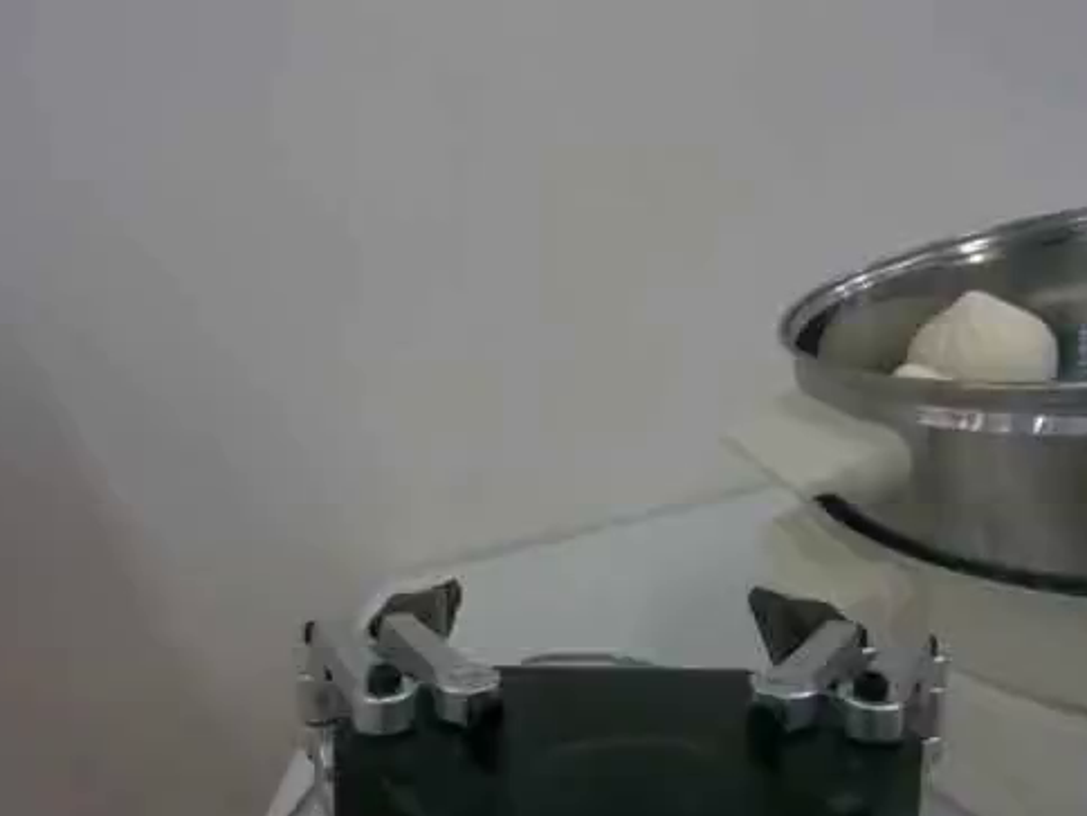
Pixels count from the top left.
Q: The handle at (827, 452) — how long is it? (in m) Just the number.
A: 0.070
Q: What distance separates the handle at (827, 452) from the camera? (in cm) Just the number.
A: 27.9
